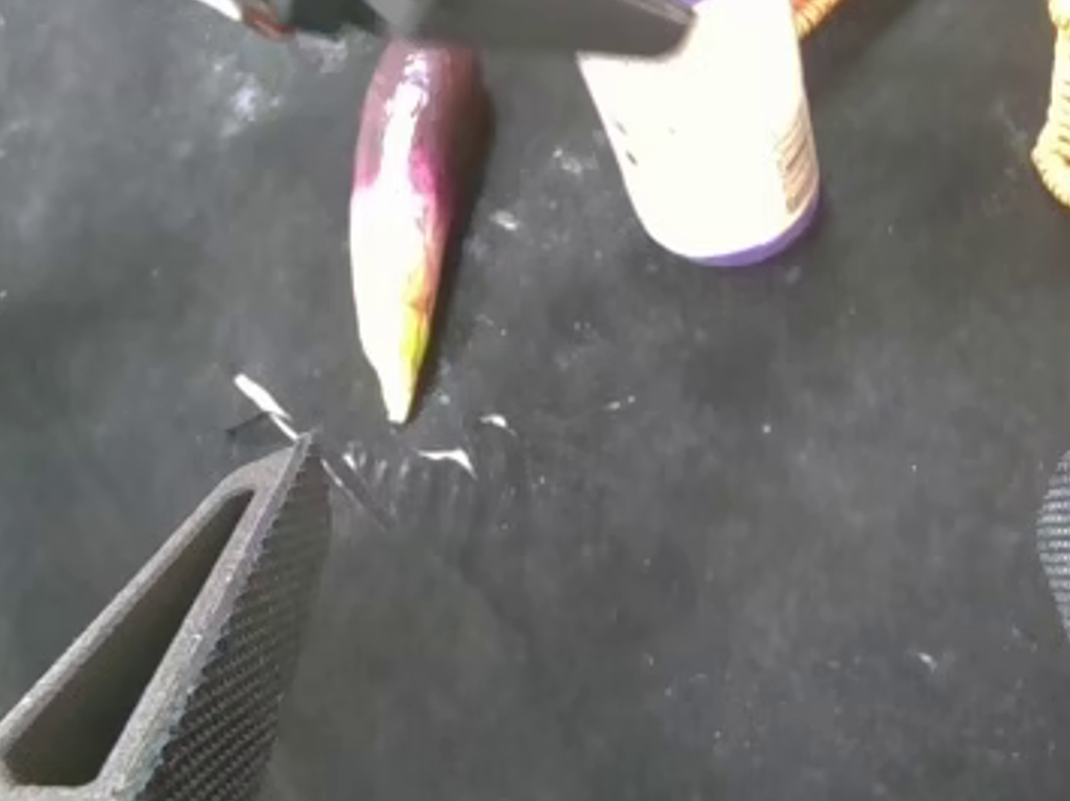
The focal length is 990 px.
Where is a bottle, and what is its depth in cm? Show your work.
Pixel: (708, 113)
Edges: (610, 133), (804, 102)
Span in the image = sqrt((804 - 610)**2 + (133 - 102)**2) = 196 px
Actual span ~ 6.0 cm
Depth = focal length * actual span / span in the image = 990 * 6.0 / 196 = 30.3 cm
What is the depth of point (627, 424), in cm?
33.2
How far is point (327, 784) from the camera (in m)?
0.315
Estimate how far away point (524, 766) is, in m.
0.296
